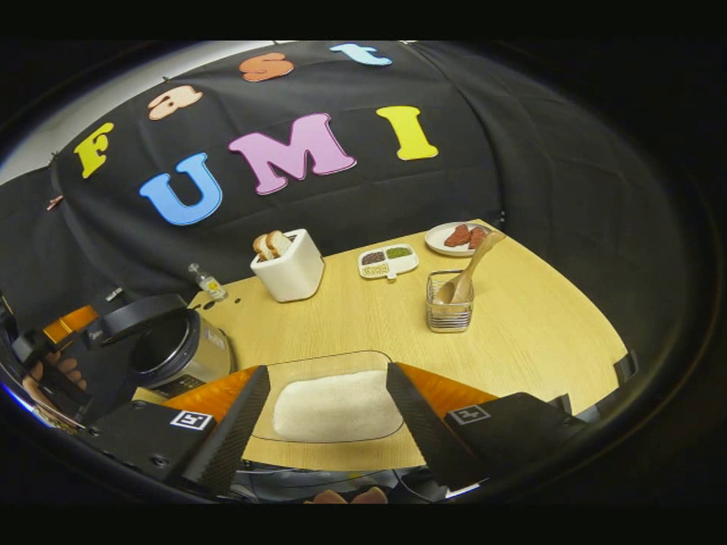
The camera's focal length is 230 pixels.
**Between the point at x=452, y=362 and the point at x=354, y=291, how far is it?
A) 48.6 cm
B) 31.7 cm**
B

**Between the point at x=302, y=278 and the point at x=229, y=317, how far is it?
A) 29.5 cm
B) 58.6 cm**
A

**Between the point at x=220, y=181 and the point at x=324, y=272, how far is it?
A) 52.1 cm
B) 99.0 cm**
A

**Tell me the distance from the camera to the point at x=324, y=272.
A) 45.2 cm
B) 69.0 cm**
B

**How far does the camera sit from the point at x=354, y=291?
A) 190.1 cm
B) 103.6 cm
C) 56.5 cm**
C

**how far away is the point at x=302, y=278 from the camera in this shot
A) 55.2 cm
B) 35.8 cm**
A

